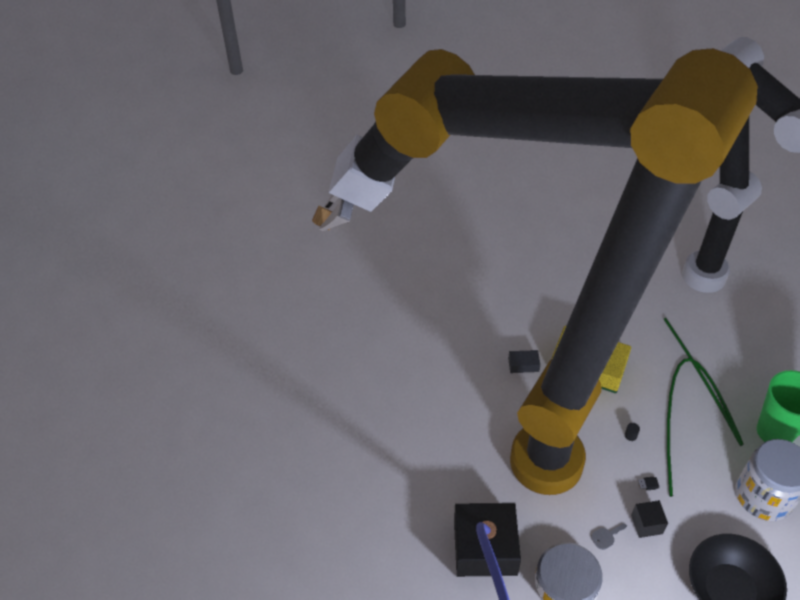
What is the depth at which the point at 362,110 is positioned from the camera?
72.29 inches

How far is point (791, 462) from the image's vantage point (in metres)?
1.211

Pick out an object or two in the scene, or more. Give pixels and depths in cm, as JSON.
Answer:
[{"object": "can", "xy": [568, 573], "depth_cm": 118.2}, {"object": "plug", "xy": [648, 483], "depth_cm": 129.2}]

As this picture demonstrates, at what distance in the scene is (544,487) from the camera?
127.1cm

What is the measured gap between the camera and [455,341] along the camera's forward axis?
146.6cm

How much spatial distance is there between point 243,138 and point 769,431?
1091 millimetres

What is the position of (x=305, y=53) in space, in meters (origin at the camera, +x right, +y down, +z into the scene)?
(-0.204, -0.531, 1.960)

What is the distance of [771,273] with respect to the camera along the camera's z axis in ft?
5.071

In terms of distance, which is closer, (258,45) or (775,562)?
(775,562)

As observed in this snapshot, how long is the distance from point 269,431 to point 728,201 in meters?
0.771

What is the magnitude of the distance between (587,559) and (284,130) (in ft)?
3.363

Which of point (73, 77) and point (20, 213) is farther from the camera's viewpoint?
point (73, 77)

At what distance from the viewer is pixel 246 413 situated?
1386mm

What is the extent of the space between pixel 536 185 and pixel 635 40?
515mm

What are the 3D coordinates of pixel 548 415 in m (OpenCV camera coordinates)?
(0.188, 0.146, 1.152)

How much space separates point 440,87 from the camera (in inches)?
36.59

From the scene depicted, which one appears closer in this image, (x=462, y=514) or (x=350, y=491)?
(x=462, y=514)

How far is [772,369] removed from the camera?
1421mm
